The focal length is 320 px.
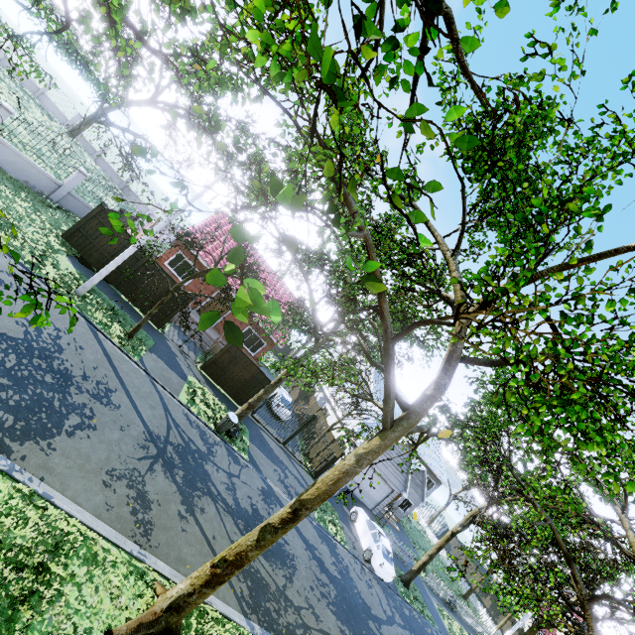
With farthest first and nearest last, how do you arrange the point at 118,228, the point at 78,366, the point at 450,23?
the point at 78,366 → the point at 450,23 → the point at 118,228

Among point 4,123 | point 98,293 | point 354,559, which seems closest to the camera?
point 98,293

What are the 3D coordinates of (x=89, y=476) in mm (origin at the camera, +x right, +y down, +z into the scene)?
(-5558, 3887, 7750)

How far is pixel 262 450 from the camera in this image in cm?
1734

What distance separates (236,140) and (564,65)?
5045mm

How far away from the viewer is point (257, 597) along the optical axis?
375 inches

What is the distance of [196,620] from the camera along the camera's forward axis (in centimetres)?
739

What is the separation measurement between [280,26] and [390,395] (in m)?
6.65

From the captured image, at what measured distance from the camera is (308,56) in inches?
104

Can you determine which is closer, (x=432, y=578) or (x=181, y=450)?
(x=181, y=450)

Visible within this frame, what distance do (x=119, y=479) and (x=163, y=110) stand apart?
3940 centimetres

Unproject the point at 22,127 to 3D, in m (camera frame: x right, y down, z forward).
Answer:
(-20.16, -12.98, 21.69)

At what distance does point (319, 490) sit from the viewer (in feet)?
22.4

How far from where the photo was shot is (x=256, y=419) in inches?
764

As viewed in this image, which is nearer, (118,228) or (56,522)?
(118,228)

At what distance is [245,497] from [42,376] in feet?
27.6

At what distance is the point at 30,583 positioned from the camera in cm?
529

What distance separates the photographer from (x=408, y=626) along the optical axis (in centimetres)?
1720

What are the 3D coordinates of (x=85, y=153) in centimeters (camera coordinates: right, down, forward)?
(-2410, -1708, 3303)

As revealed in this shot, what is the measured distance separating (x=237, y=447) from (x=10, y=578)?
10462mm

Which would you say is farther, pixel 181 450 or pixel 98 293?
pixel 98 293

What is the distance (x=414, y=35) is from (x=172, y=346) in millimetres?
17428

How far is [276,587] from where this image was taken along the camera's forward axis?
10.5m
